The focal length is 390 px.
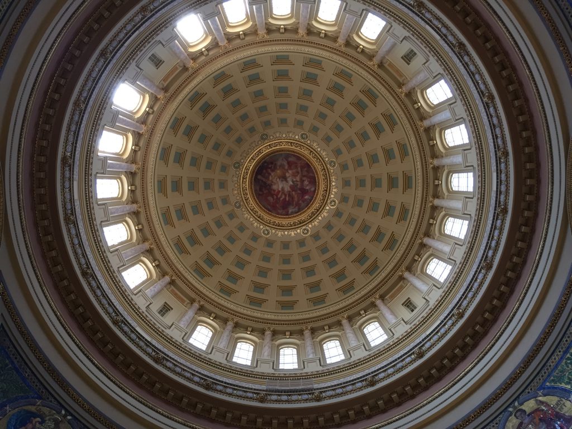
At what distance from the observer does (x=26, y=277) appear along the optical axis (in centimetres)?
1512

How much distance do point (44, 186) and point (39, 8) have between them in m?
7.00

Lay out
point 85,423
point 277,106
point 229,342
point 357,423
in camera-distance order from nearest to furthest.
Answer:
point 85,423
point 357,423
point 229,342
point 277,106

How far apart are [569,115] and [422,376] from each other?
12.4 m

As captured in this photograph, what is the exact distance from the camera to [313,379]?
20.3 meters

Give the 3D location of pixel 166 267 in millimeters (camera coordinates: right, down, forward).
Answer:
(-8677, 3841, 28281)

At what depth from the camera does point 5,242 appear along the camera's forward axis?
1441cm

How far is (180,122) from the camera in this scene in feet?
93.1

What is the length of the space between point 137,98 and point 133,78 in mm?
3263

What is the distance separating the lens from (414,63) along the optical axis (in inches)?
879

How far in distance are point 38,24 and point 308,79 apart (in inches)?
754

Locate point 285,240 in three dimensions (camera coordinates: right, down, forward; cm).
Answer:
(-2, 226, 3384)

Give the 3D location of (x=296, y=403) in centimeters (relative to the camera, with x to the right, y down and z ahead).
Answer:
(49, 901, 1858)

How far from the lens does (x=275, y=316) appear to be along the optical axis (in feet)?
96.2

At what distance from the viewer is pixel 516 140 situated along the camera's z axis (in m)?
16.4

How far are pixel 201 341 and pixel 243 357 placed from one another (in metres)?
2.82

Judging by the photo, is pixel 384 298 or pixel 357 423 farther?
pixel 384 298

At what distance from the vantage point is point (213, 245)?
32.5 m

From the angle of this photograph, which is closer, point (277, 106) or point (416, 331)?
point (416, 331)

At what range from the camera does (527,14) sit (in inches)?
512

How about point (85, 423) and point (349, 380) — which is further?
point (349, 380)

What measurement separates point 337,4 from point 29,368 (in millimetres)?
22876

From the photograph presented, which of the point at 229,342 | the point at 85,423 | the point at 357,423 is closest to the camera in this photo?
the point at 85,423
